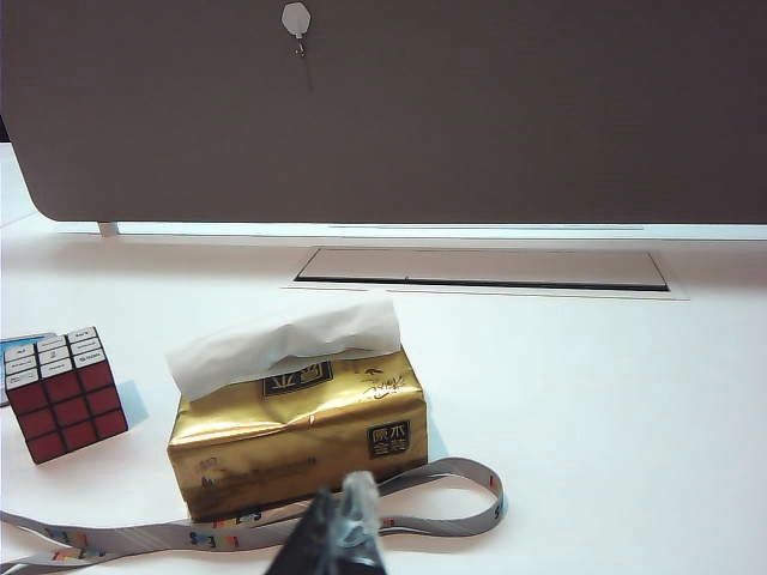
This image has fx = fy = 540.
Direction to move the gripper sideways, toward the box at column 300, row 434: left.
Shifting the tissue at column 288, row 340 onto where the box at column 300, row 434 is means going, along the camera's axes, 0.011 m to the right, 0.046 m down and 0.023 m back.
